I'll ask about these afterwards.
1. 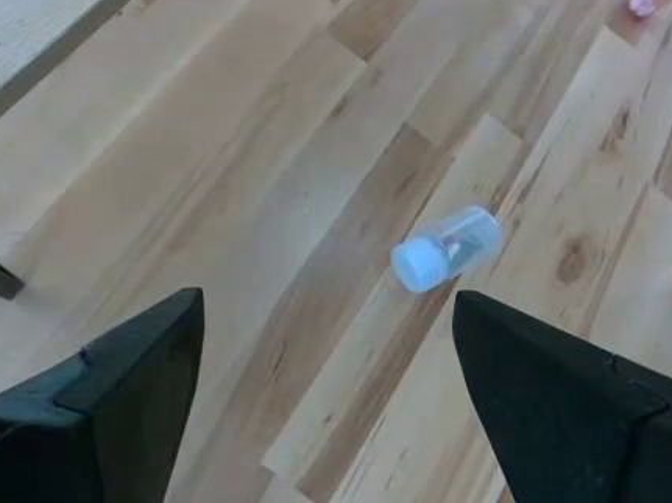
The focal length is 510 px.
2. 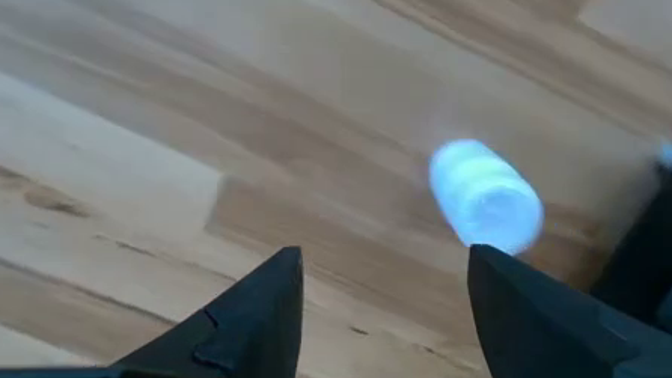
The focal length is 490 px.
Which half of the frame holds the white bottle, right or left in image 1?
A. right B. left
A.
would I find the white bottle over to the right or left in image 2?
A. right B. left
A.
